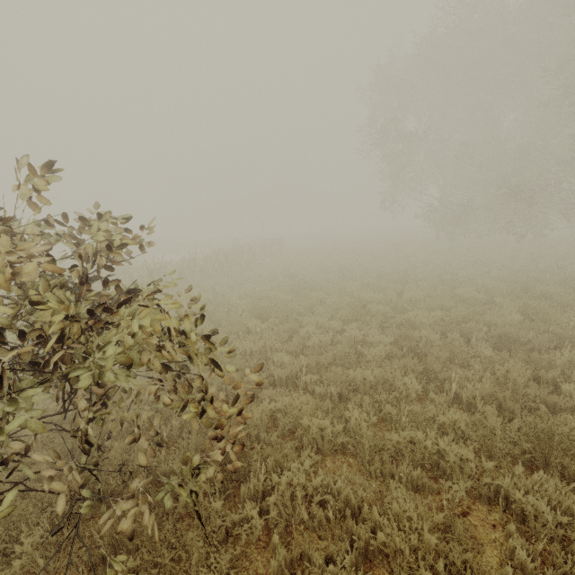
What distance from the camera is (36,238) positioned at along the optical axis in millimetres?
2822

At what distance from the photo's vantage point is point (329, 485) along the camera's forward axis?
3.52 meters

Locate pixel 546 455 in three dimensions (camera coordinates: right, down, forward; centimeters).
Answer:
(332, 215, 368)

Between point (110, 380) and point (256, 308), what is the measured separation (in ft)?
26.7

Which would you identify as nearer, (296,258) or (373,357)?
(373,357)

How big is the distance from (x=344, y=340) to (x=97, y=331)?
17.4 feet

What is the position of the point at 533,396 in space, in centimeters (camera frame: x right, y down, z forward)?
(411, 183, 481)

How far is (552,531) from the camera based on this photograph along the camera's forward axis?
9.16 feet

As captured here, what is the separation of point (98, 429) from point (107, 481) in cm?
125

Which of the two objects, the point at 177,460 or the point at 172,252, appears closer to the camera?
the point at 177,460

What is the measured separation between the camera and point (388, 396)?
5.01 meters

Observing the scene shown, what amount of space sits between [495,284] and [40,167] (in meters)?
13.0

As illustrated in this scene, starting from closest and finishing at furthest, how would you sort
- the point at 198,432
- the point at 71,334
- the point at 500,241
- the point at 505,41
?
1. the point at 71,334
2. the point at 198,432
3. the point at 505,41
4. the point at 500,241

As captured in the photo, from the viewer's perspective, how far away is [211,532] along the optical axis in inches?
115

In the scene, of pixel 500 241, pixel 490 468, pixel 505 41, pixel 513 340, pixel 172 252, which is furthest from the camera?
pixel 172 252

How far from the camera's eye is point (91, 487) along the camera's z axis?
11.3 feet

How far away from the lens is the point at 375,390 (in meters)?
5.36

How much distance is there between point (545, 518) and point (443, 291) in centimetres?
861

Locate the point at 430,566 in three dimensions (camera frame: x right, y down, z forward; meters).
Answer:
(1.39, 2.71, 2.79)

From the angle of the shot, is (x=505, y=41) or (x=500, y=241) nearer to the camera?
(x=505, y=41)

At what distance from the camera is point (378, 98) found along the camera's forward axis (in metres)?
23.6

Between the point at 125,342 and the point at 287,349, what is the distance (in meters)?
4.91

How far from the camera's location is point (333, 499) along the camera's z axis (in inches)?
130
